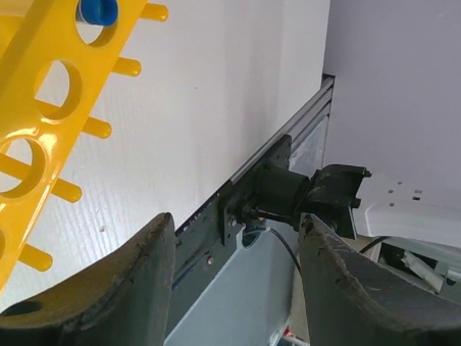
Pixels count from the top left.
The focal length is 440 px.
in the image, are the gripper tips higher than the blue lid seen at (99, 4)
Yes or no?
No.

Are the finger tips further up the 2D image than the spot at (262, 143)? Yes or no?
No.

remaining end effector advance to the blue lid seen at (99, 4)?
7.8cm.

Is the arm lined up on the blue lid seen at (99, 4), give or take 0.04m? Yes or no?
No.

